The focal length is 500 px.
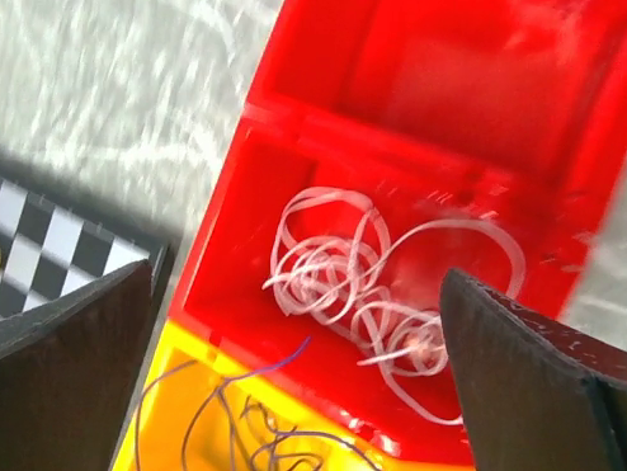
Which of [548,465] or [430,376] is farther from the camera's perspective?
[430,376]

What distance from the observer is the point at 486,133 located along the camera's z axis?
28.0cm

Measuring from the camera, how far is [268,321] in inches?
11.30

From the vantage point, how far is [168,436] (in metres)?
0.299

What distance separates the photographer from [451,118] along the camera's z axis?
11.35 inches

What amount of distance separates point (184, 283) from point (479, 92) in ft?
0.649

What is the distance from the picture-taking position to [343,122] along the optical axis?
0.765ft

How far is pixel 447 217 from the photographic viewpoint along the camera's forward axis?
28.4cm

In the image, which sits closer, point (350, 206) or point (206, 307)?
point (206, 307)

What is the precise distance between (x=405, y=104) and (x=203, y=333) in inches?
6.99

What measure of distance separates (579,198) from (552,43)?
102 millimetres

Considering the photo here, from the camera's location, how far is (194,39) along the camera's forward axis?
1.223 ft

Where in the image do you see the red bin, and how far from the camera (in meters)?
(354, 137), 0.231 meters

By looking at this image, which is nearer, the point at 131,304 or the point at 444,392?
the point at 131,304

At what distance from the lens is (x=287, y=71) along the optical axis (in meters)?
0.262

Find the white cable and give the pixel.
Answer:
(342, 292)

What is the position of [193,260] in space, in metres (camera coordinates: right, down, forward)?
(-0.064, 0.013, 0.266)

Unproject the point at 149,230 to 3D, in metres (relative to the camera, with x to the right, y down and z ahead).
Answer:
(-0.126, -0.004, 0.381)

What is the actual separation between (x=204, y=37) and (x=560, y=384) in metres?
0.360
